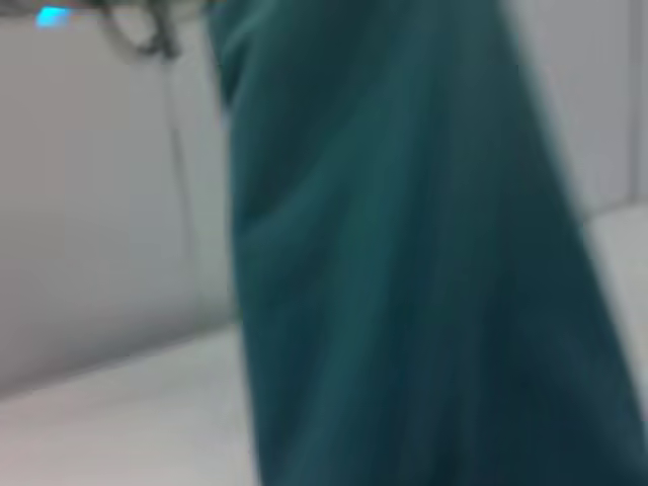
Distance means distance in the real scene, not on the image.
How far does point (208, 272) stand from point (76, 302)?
15.0 cm

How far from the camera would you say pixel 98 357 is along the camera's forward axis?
0.64 m

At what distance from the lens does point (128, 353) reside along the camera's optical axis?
2.088 feet

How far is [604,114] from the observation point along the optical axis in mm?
1030

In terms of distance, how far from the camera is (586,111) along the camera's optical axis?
3.308ft

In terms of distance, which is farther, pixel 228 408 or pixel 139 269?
pixel 139 269

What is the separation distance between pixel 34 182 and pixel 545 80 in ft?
2.42

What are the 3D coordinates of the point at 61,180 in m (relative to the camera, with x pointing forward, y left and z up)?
(0.650, 0.282, 0.068)

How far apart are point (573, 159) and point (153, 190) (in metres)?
0.68

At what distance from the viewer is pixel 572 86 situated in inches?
38.77

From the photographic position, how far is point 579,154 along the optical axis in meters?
1.02

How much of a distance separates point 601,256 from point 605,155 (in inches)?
13.25

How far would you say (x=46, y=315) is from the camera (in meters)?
0.66

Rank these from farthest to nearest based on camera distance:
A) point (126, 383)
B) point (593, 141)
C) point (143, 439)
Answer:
point (593, 141) → point (126, 383) → point (143, 439)

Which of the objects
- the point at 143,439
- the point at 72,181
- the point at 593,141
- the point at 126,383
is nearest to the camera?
the point at 143,439

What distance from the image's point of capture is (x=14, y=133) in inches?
24.48

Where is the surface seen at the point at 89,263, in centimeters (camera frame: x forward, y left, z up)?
(67.4, 26.2, -2.0)

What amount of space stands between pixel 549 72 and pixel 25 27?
0.73 metres

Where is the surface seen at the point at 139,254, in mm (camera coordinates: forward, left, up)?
(701, 217, -10)

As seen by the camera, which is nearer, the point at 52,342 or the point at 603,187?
the point at 52,342

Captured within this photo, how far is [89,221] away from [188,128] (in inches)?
6.01

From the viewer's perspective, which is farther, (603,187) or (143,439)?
(603,187)

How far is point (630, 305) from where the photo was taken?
60.1cm
